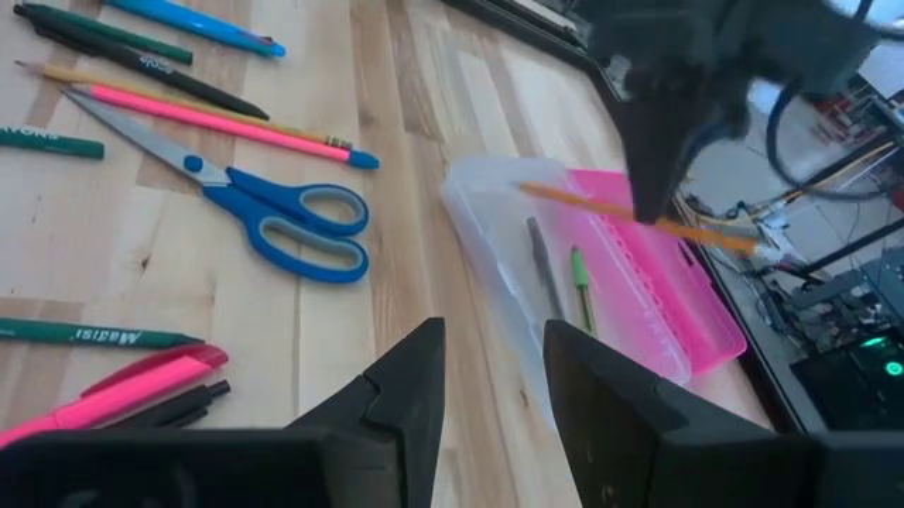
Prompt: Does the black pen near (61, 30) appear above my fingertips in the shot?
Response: yes

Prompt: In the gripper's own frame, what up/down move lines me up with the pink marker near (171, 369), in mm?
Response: down by 61 millimetres

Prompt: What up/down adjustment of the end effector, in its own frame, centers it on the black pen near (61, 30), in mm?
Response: up by 86 millimetres

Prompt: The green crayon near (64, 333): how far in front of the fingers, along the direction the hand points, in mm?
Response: about 72 millimetres

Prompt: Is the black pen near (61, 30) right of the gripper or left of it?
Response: left

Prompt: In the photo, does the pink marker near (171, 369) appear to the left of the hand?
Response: yes

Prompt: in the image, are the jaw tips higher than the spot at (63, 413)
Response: yes

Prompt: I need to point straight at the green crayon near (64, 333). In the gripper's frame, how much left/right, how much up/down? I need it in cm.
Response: left by 17.4 centimetres; down by 4.2 centimetres

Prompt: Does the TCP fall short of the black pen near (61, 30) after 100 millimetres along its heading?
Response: yes

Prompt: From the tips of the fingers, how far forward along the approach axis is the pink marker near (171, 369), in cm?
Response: about 7.4 centimetres

